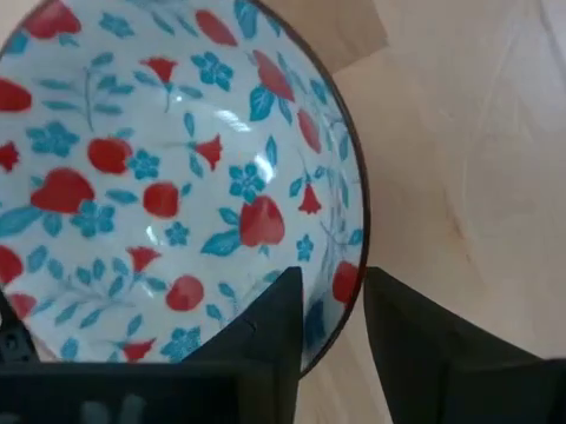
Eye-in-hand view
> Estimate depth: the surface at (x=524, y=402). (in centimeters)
Roughly 4.1 cm.
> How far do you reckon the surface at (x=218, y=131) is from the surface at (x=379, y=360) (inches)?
Around 3.7 in.
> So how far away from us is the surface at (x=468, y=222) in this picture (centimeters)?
That's 12.1 cm.
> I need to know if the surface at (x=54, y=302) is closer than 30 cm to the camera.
Yes
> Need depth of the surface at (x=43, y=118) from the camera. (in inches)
It's 4.9 in away.
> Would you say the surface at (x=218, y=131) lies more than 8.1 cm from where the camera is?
Yes
